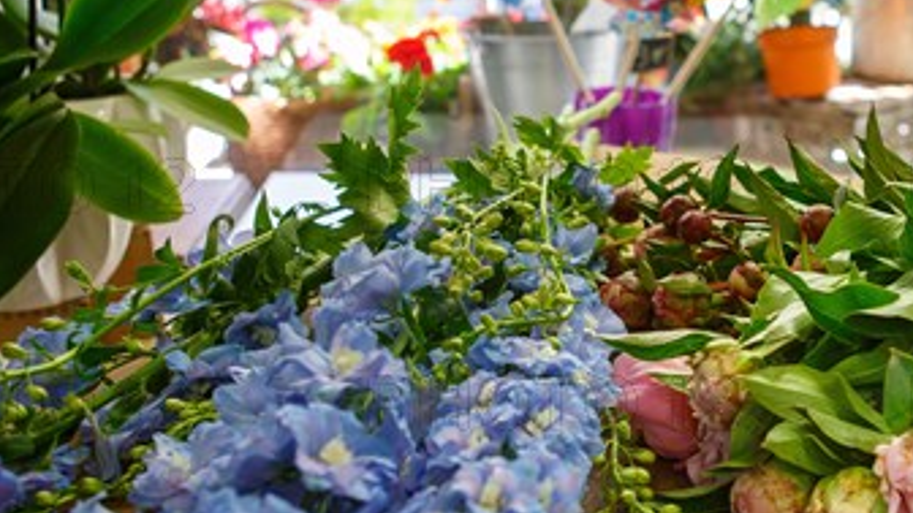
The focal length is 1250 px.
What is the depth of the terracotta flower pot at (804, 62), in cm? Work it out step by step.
Edge pixels: (762, 62), (839, 62)
True size ≈ 15.1 cm
Size in the image = 839 − 762 = 77 px
Depth = focal length × true size ÷ size in the image = 1250 × 15.1 ÷ 77 = 245.1 cm
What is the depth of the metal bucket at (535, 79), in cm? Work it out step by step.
Edge pixels: (470, 62), (618, 62)
True size ≈ 21.7 cm
Size in the image = 618 − 470 = 148 px
Depth = focal length × true size ÷ size in the image = 1250 × 21.7 ÷ 148 = 183.3 cm
